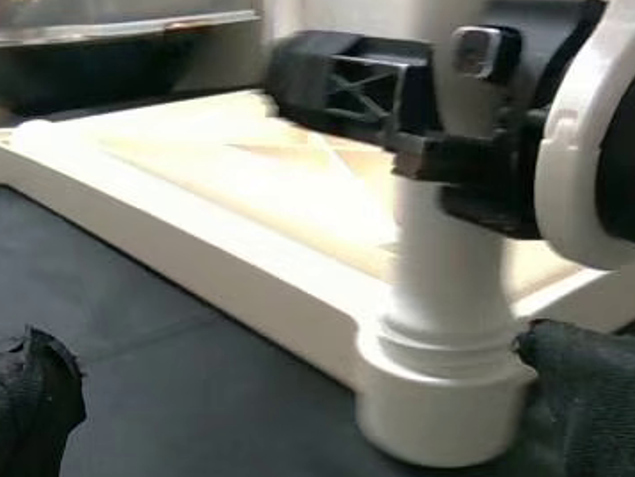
Comparing the point at (123, 355) with the socket at pixel (447, 390), the object at greater depth is the point at (123, 355).
